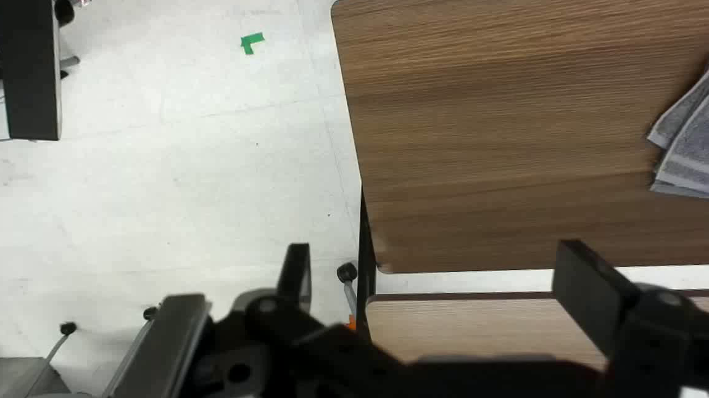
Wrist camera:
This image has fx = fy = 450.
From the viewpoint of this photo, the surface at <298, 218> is 1.47 m away.
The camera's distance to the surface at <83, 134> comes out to 1.46 m.
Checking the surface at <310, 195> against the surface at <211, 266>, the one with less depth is the surface at <310, 195>.
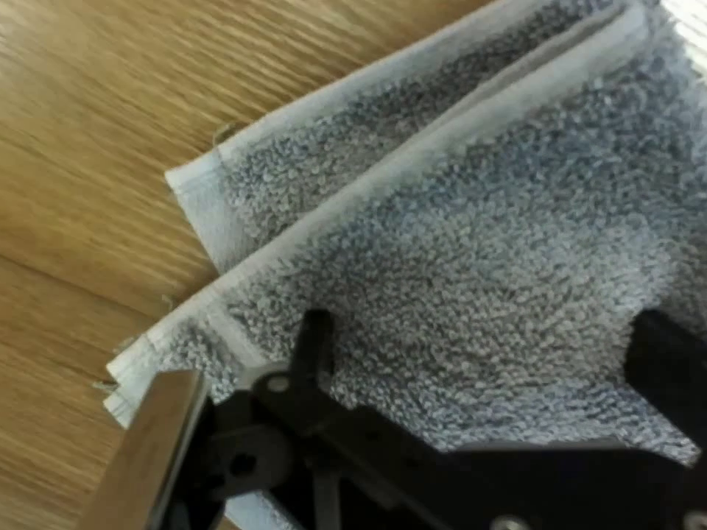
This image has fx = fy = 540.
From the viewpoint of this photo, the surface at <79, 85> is 0.15 m away.
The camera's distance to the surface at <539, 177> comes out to 0.13 m.
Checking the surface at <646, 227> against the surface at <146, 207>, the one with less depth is the surface at <646, 227>.
